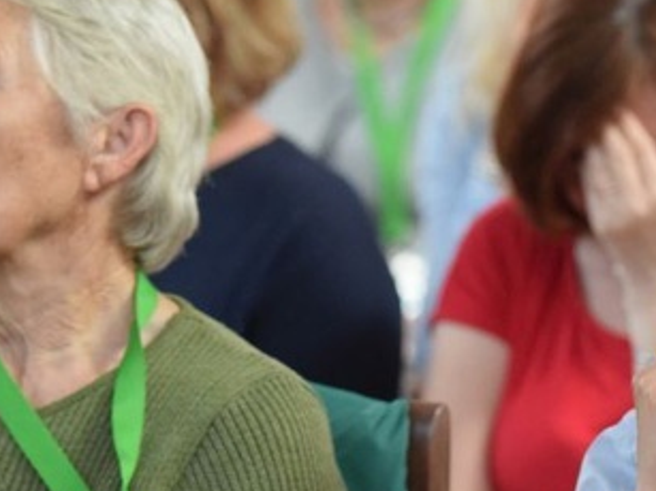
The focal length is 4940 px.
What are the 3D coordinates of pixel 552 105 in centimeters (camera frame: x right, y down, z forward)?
(24, -15, 538)

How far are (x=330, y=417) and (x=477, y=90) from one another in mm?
2794

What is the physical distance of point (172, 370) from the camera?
4.35 metres

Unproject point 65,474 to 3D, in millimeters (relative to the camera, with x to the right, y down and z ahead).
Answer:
(-224, 196, 4236)

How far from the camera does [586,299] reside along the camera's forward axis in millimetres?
5531

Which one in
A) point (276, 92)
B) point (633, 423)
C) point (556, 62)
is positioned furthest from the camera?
point (276, 92)

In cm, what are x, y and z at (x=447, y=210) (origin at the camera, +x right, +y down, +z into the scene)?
(19, -5, 765)

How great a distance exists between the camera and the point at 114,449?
168 inches

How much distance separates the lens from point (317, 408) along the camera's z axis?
4330 millimetres

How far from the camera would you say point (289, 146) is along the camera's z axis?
573cm

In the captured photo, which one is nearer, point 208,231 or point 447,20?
point 208,231

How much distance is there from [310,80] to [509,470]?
3.61 metres

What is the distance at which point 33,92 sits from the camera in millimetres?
4403

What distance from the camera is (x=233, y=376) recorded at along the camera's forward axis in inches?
170

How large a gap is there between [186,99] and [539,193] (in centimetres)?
95

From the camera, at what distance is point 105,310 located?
14.7 ft

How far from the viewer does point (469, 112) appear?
7.52 meters

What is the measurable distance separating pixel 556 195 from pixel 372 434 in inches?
38.9

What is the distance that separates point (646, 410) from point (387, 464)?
0.66 m

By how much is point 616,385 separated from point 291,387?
1.11 meters

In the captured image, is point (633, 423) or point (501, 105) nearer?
point (633, 423)

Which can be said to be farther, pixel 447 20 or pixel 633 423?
pixel 447 20

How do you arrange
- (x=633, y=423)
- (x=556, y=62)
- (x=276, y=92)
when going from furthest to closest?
(x=276, y=92), (x=556, y=62), (x=633, y=423)
